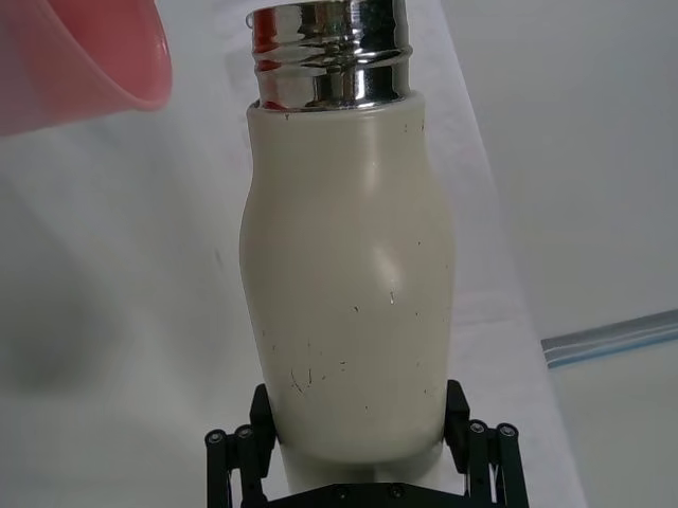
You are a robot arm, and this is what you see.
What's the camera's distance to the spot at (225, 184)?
43.0 cm
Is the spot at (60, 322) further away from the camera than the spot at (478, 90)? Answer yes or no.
no
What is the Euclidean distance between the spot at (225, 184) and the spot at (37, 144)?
24.3 cm
